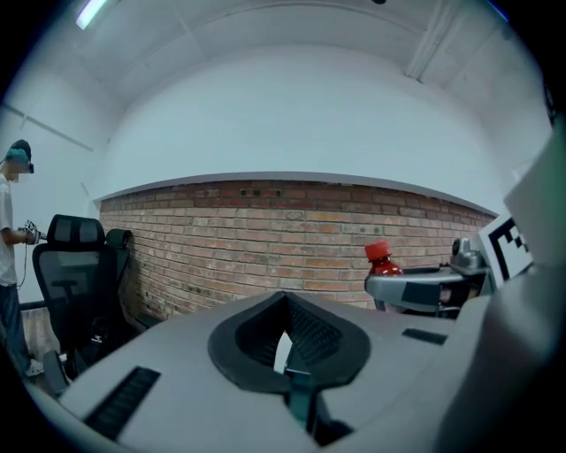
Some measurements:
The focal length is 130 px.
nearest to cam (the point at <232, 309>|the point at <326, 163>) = the point at <232, 309>
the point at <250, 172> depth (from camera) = 574 millimetres
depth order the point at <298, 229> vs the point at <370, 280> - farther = the point at <298, 229>
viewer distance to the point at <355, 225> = 639 millimetres
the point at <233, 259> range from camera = 682 millimetres
